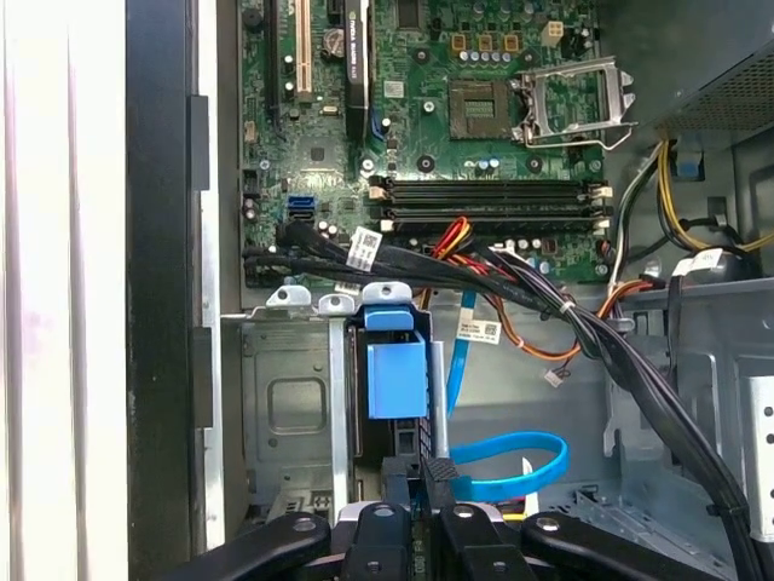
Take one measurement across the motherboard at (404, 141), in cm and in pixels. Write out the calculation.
Real size ≈ 22.8 cm
Opposite edges: (242, 141), (585, 141)
Apparent size = 585 - 242 = 343 px
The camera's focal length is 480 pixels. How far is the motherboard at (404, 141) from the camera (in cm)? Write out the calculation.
Depth = focal length * real size / apparent size = 480 * 22.8 / 343 = 31.9 cm
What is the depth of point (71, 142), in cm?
31.6
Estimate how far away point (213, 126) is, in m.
0.159
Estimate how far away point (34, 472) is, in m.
0.304
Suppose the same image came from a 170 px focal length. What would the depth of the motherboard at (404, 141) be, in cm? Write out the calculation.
Depth = focal length * real size / apparent size = 170 * 22.8 / 343 = 11.3 cm
